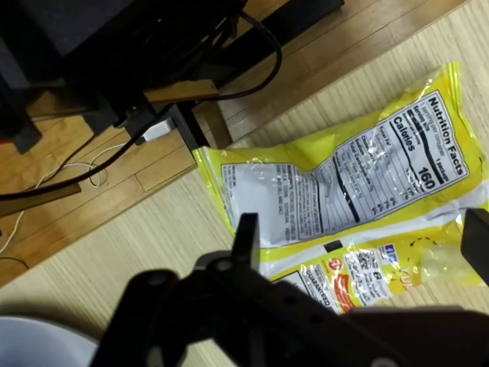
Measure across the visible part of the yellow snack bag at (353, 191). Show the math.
Actual size ≈ 10.4 cm
Edge pixels: (331, 126), (389, 298)
Size in the image = √((389 − 331)² + (298 − 126)²) = 182 px
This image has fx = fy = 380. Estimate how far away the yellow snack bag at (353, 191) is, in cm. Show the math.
Depth = focal length × actual size / size in the image = 380 × 10.4 / 182 = 21.7 cm
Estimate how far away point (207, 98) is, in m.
0.387
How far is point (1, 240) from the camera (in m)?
1.188
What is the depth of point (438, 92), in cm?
19.5
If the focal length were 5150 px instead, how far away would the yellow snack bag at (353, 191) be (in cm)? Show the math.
Depth = focal length × actual size / size in the image = 5150 × 10.4 / 182 = 294.3 cm
